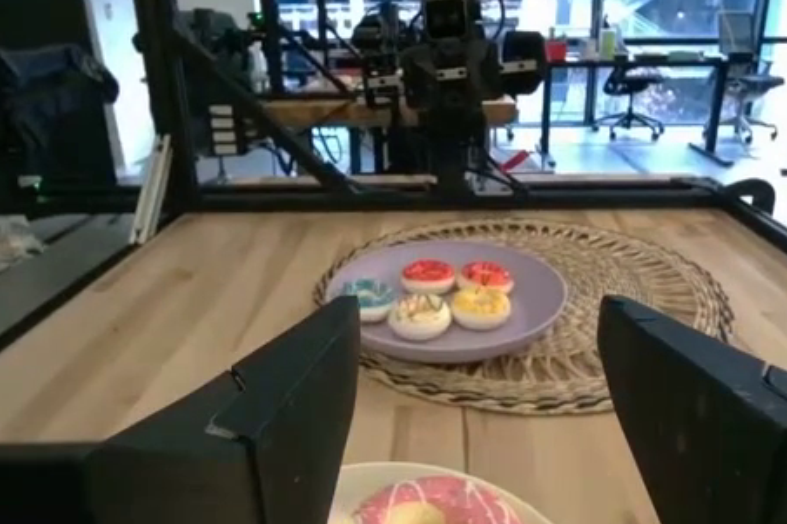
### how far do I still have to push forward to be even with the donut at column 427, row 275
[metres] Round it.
About 0.35 metres.

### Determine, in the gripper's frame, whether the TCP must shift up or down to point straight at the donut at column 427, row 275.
Down.

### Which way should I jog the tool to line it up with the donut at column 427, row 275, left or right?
Left.

